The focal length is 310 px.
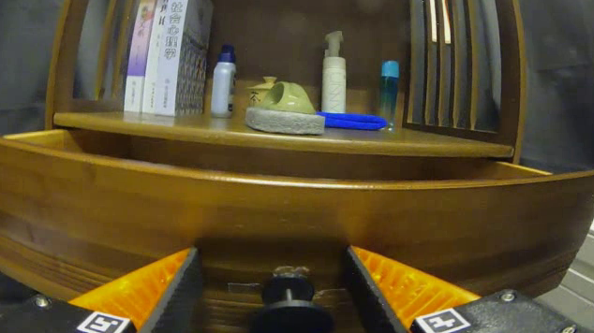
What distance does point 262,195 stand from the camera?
0.146 metres

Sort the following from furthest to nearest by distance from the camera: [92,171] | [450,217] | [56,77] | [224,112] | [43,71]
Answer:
1. [43,71]
2. [224,112]
3. [56,77]
4. [450,217]
5. [92,171]

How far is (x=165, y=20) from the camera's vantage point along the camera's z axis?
37.3 cm

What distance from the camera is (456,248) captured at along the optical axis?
167mm

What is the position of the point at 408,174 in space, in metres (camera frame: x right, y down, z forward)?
(0.161, 0.017, 0.421)

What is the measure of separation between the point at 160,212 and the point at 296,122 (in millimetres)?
181

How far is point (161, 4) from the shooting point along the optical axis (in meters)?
0.380

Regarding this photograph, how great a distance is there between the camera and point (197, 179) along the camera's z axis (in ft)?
0.462

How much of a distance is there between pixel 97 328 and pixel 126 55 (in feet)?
1.526

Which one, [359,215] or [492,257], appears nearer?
[359,215]

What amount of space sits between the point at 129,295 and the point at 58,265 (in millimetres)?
108

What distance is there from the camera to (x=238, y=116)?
52.9 centimetres

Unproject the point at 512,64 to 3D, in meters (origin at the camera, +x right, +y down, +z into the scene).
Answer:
(0.279, -0.133, 0.298)

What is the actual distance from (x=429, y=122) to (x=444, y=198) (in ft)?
1.430

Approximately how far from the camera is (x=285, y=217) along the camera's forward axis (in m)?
0.150

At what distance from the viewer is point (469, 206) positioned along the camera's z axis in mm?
160
